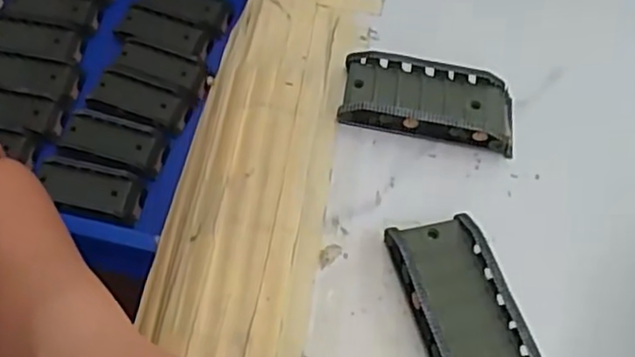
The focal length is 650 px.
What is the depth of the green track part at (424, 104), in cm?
36.4
